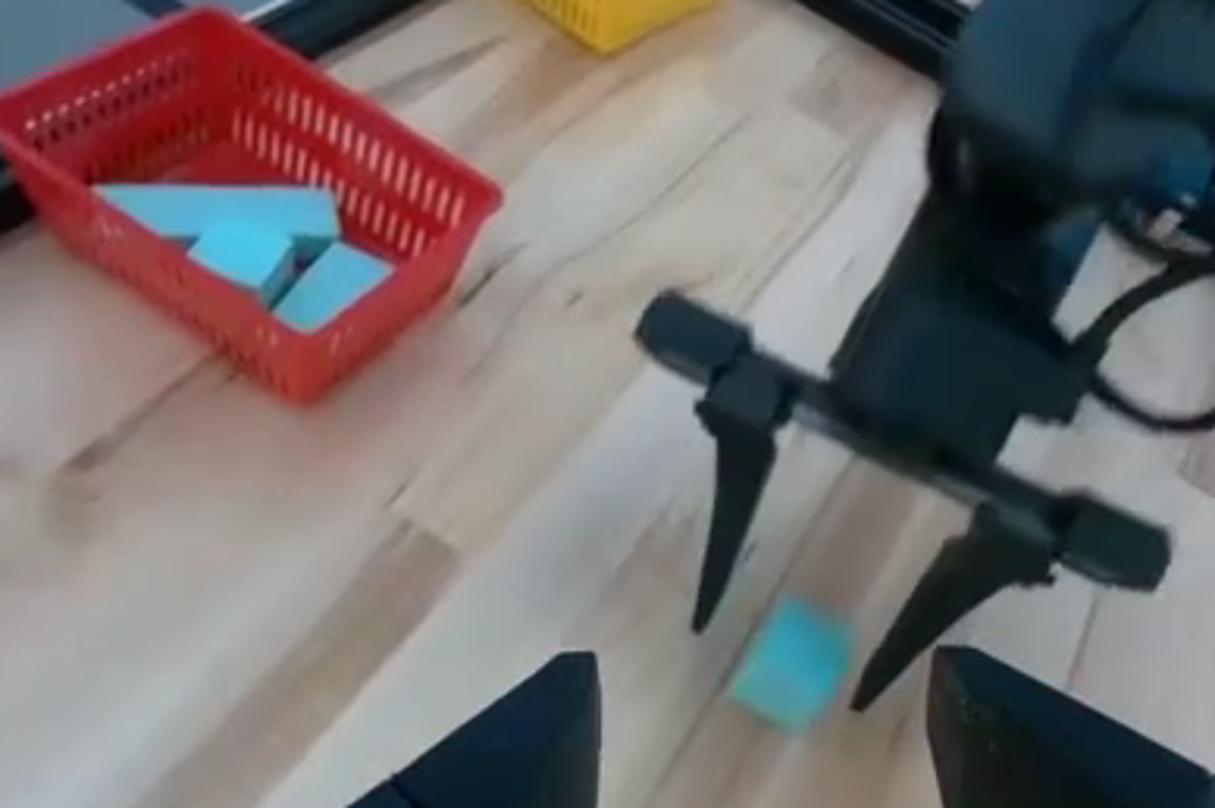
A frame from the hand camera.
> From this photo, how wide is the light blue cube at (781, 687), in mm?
Roughly 33 millimeters.
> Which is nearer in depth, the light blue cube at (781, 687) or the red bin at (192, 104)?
Should be the light blue cube.
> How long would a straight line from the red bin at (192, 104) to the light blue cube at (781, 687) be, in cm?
About 33.8 centimeters, straight-line.
